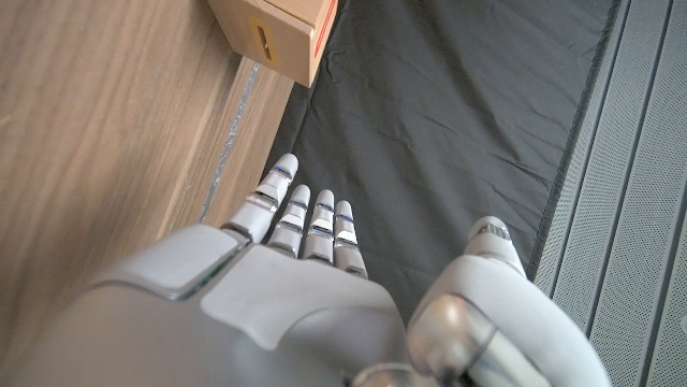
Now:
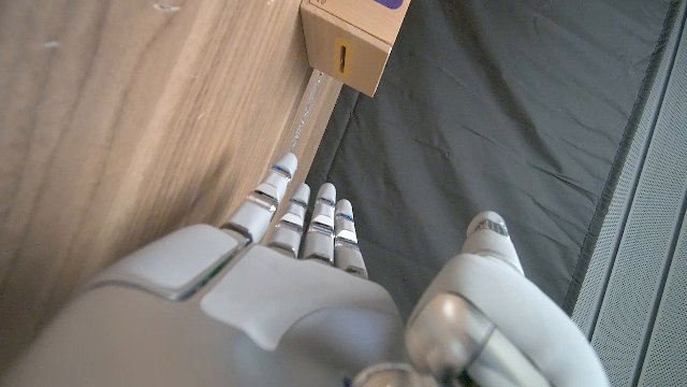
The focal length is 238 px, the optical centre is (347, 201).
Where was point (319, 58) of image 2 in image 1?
[240, 42]
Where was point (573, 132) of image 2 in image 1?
[529, 120]
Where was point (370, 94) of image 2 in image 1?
[306, 83]
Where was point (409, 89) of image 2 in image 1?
[369, 78]
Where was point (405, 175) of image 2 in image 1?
[367, 169]
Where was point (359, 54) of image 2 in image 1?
[279, 36]
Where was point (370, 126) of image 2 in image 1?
[329, 118]
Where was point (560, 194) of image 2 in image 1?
[518, 181]
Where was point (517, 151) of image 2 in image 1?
[478, 140]
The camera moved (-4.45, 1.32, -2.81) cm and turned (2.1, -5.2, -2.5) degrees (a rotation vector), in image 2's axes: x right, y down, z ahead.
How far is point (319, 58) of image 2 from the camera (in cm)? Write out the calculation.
Match in image 1: (240, 42)
Lens distortion: small, but non-square pixels can throw off triangulation
Depth: about 27.4 cm
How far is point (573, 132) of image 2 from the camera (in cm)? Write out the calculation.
Match in image 1: (529, 120)
Lens distortion: small
Corrected for the turn = (529, 120) rotated by (-2.1, 5.2, 2.5) degrees = (567, 133)
Parallax in x = 567 - 573 = -6 px, too small to triangulate
Depth: about 71.5 cm
